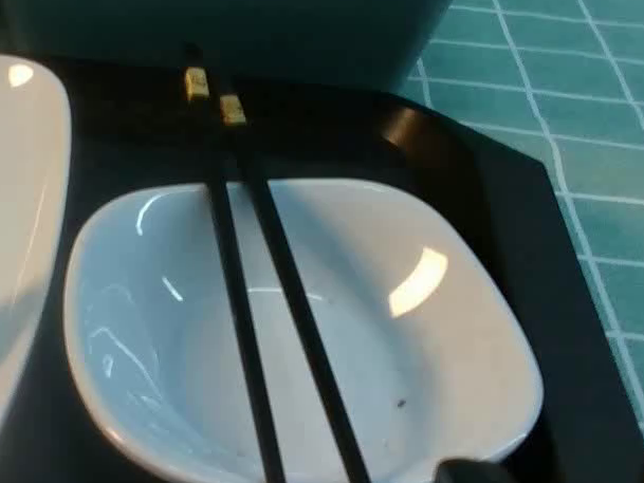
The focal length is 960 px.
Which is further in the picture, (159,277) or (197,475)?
(159,277)

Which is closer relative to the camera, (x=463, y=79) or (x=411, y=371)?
(x=411, y=371)

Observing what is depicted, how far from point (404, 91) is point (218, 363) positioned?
202 mm

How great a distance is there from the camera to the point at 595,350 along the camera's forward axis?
0.927 ft

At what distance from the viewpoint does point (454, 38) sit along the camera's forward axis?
0.492m

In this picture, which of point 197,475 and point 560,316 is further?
point 560,316

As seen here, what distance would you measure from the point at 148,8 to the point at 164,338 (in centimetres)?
15.3

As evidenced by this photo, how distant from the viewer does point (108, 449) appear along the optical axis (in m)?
0.258

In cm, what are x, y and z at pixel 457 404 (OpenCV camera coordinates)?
(3.7, 4.5, 26.7)

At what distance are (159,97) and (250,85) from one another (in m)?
0.039

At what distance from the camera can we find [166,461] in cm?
22.1

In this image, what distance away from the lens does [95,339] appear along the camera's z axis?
25.5cm

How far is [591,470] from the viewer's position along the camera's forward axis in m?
0.246

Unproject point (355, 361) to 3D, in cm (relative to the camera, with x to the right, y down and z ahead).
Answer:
(1.0, 3.7, 29.4)

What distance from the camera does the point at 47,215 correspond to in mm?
302

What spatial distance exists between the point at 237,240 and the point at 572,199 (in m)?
0.162

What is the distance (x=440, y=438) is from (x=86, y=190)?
163 mm

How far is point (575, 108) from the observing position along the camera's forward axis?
455 millimetres

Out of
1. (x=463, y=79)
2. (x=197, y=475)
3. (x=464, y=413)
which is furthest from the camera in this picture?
(x=463, y=79)

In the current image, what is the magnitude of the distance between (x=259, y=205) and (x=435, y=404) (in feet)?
0.269

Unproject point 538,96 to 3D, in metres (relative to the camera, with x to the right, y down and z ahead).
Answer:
(0.099, -0.066, 0.459)

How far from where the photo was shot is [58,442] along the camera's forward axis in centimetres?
25.7

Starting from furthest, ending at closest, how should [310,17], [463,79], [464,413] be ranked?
[463,79]
[310,17]
[464,413]
